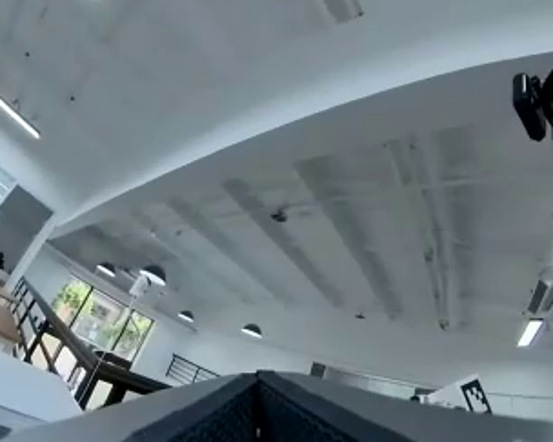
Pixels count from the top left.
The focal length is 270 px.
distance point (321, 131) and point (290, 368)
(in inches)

260.3 in.

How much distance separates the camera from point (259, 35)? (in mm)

2230 mm.

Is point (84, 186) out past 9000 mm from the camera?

No.

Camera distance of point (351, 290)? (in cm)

579.1 cm.

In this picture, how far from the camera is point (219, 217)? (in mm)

4756 mm.

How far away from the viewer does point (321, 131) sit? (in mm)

1113 mm.

